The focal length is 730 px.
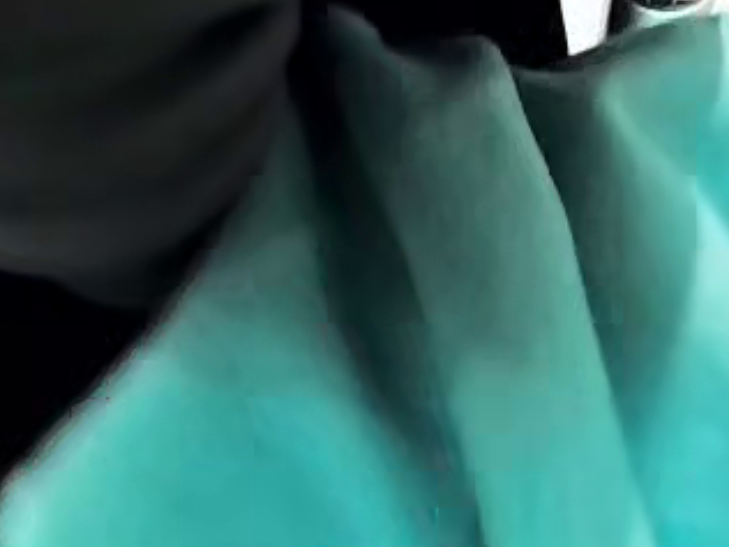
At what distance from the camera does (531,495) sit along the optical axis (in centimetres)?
5.7

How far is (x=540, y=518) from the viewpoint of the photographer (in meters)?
0.06

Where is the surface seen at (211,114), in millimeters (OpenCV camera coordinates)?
(-12, -12, 58)

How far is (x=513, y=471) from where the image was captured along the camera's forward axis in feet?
0.19

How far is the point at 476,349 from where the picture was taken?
6.0 centimetres

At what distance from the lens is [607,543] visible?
5.6cm

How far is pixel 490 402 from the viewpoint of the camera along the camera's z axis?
59 mm

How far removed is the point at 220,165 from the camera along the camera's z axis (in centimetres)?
6.2

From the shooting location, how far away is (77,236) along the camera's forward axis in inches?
2.46

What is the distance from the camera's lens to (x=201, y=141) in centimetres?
5.9
